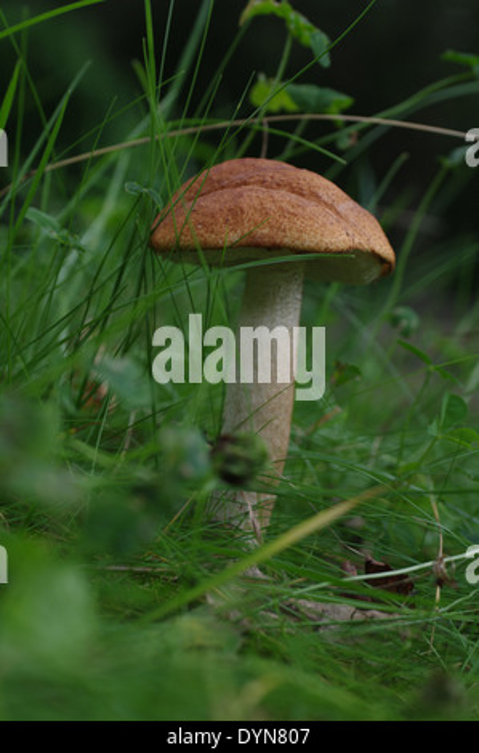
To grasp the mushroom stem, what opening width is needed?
2.4 cm
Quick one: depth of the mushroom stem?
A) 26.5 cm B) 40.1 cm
B
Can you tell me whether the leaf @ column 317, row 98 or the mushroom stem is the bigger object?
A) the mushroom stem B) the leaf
A
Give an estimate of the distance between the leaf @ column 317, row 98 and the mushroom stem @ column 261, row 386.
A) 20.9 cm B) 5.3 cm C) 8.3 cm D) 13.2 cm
D
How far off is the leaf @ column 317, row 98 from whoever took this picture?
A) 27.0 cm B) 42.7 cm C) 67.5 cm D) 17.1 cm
B
